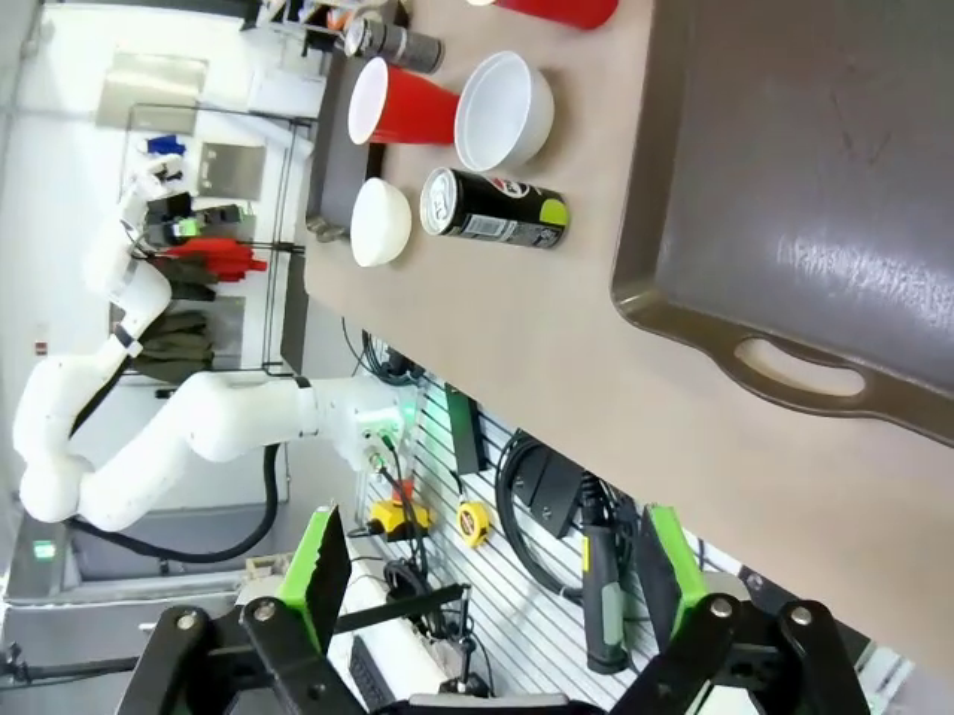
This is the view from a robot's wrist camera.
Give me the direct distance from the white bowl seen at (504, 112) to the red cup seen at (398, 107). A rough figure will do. 4 inches
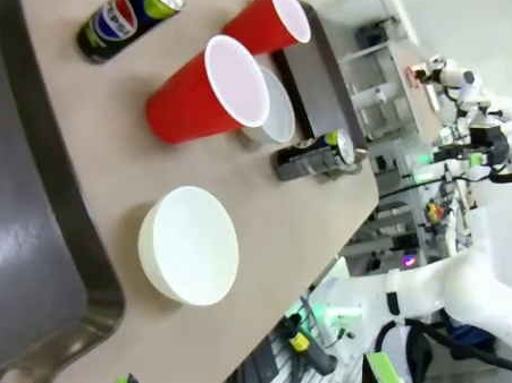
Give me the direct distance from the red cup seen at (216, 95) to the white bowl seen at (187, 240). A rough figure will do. 5 inches
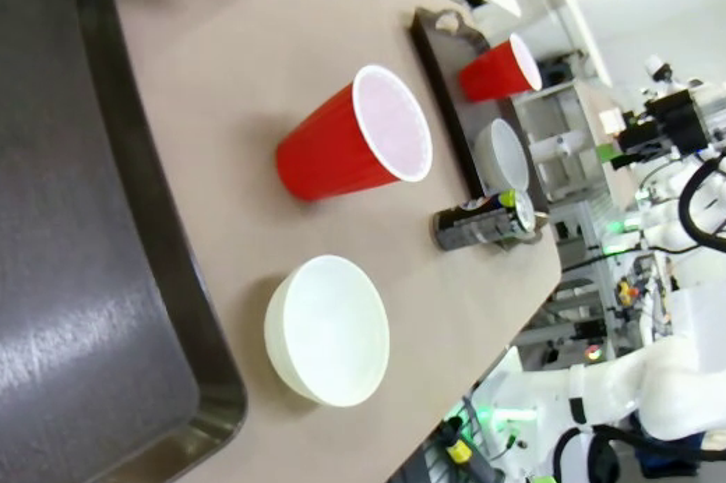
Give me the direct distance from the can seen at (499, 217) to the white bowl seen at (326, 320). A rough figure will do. 10 inches
